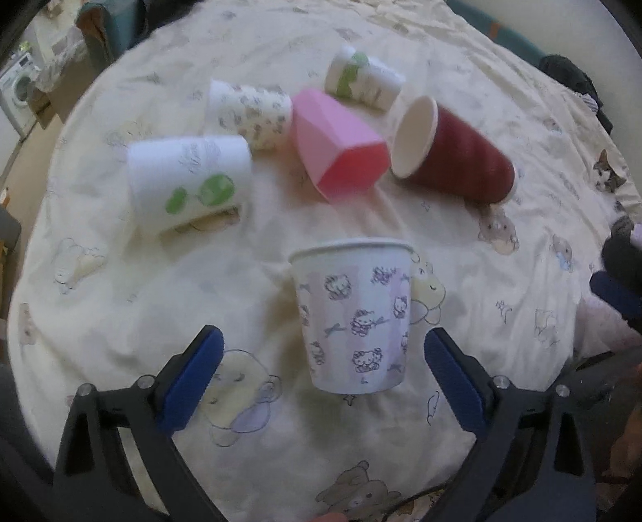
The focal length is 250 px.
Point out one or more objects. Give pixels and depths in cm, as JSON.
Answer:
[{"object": "small patterned cup", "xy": [250, 113], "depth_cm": 16.4}, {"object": "white-green cup", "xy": [364, 78], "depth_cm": 22.0}, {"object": "red ribbed cup", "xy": [456, 154], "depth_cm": 17.3}, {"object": "yellow bedspread", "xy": [248, 274], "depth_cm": 15.8}, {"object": "pink faceted cup", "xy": [342, 144], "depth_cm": 15.2}]

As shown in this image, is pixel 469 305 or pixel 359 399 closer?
pixel 359 399

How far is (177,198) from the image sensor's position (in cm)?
13.0

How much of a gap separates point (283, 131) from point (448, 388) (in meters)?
0.205

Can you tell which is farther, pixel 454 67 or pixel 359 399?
pixel 454 67

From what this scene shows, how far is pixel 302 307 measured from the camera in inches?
4.79

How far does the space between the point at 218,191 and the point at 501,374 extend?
254mm

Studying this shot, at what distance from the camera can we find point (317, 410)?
5.25 inches

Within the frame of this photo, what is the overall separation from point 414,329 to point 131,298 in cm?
19.7

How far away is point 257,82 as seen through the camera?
253mm

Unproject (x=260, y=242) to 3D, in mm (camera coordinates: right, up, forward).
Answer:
(-43, 13, 173)

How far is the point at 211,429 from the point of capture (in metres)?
0.110

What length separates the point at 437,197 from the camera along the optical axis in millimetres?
221

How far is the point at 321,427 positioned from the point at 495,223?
0.256m

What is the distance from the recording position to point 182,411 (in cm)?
6.6

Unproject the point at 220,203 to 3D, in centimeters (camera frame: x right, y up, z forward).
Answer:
(-6.7, 3.8, 15.5)

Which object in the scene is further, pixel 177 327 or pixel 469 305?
pixel 469 305

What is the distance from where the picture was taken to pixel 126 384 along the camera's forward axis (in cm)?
9.8
